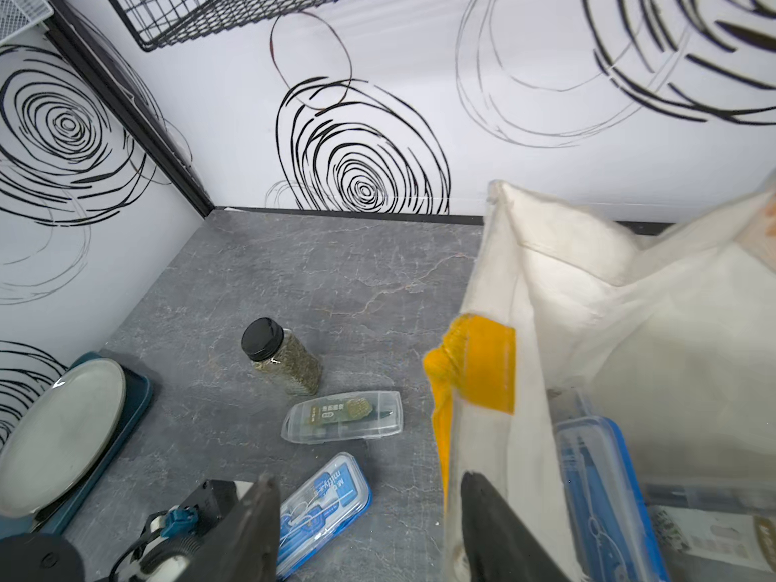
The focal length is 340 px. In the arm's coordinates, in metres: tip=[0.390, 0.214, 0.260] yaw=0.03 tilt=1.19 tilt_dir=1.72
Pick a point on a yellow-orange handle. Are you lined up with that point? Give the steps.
Yellow-orange handle: pixel (472, 364)
Spot straight below the gripper: (460, 566)
Gap right in the picture ≈ 0.035 m
Gap up in the picture ≈ 0.054 m
Picture right, in the arm's axes = (cos(yaw), sin(yaw)) = (cos(0.03), sin(0.03)) = (1.000, 0.030)
Picture up, in the arm's axes = (-sin(yaw), cos(yaw)) = (-0.030, 1.000)
Move = gap right × picture right + gap up × picture up = 0.035 × (1.000, 0.030) + 0.054 × (-0.030, 1.000) = (0.033, 0.055) m
New position = tip + move = (0.390, 0.214) + (0.033, 0.055) = (0.423, 0.269) m
Length of the move = √(0.033² + 0.055²) = 0.064 m
Lined up (within 0.02 m)? 0.064 ≥ 0.02, so no
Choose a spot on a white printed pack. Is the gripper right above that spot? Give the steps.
White printed pack: pixel (721, 531)
Spot straight below the gripper: (460, 566)
Gap right in the picture ≈ 0.146 m
Gap up in the picture ≈ 0.006 m
Picture right, in the arm's axes = (cos(yaw), sin(yaw)) = (cos(0.03), sin(0.03)) = (1.000, 0.030)
Picture up, in the arm's axes = (-sin(yaw), cos(yaw)) = (-0.030, 1.000)
Move = gap right × picture right + gap up × picture up = 0.146 × (1.000, 0.030) + 0.006 × (-0.030, 1.000) = (0.146, 0.010) m
New position = tip + move = (0.390, 0.214) + (0.146, 0.010) = (0.536, 0.224) m
Length of the move = √(0.146² + 0.010²) = 0.146 m
Lined up (within 0.02 m)? 0.146 ≥ 0.02, so no
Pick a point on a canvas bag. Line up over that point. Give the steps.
Canvas bag: pixel (576, 312)
Spot straight below the gripper: (460, 566)
Gap right in the picture ≈ 0.097 m
Gap up in the picture ≈ 0.094 m
Picture right, in the arm's axes = (cos(yaw), sin(yaw)) = (cos(0.03), sin(0.03)) = (1.000, 0.030)
Picture up, in the arm's axes = (-sin(yaw), cos(yaw)) = (-0.030, 1.000)
Move = gap right × picture right + gap up × picture up = 0.097 × (1.000, 0.030) + 0.094 × (-0.030, 1.000) = (0.094, 0.097) m
New position = tip + move = (0.390, 0.214) + (0.094, 0.097) = (0.484, 0.311) m
Length of the move = √(0.094² + 0.097²) = 0.135 m
Lined up before moving (within 0.02 m)? 0.135 ≥ 0.02, so no
